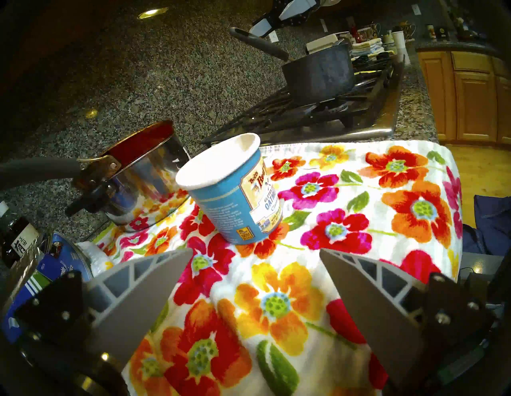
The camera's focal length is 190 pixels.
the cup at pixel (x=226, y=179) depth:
0.143 m
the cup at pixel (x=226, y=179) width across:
0.069 m
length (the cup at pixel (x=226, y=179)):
0.112 m
